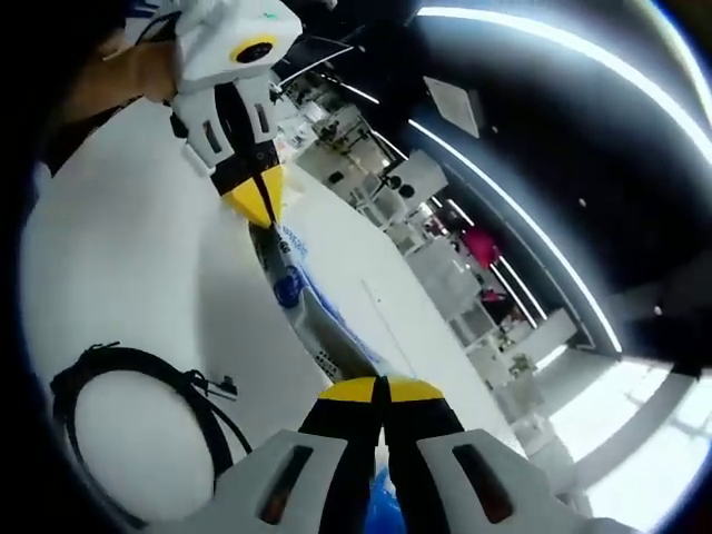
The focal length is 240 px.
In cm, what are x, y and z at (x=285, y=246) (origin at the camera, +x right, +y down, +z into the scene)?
(-6.4, -1.7, 15.4)

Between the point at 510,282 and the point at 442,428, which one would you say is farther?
the point at 510,282

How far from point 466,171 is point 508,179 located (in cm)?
138.9

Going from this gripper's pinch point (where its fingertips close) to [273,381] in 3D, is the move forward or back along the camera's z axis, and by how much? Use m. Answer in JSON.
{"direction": "forward", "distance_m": 0.048}

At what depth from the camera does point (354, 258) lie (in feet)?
1.842

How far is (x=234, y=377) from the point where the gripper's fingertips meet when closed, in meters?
0.129

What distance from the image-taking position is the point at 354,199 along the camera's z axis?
3538 mm

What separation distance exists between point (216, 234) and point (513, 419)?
2716mm

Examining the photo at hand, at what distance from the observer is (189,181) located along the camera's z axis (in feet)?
0.720

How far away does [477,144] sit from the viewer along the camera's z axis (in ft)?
10.965

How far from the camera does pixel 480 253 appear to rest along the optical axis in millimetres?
3188

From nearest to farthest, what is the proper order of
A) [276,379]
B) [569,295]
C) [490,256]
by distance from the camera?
1. [276,379]
2. [490,256]
3. [569,295]

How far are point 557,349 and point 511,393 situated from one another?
3635 millimetres

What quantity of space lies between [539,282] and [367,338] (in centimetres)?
563.6

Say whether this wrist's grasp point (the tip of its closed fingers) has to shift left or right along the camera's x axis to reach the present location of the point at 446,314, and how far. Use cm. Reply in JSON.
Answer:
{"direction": "right", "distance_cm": 42.8}

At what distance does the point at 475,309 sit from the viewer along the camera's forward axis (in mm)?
2529

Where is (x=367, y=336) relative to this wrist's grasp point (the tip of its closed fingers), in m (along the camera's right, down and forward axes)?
(-0.029, 0.049, 0.241)

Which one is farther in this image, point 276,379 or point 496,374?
point 496,374

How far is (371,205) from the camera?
3165mm

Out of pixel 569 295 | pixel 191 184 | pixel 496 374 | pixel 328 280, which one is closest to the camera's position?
pixel 191 184

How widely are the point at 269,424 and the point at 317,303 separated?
11.2cm

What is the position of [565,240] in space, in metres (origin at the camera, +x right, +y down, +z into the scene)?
(2.941, -0.482, 2.853)

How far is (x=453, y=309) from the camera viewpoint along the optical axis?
4.839ft

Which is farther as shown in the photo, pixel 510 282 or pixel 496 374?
pixel 510 282

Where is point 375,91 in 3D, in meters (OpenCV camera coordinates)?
(-0.079, -4.157, 4.317)

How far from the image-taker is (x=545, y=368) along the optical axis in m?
4.249

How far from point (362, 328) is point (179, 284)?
278 mm
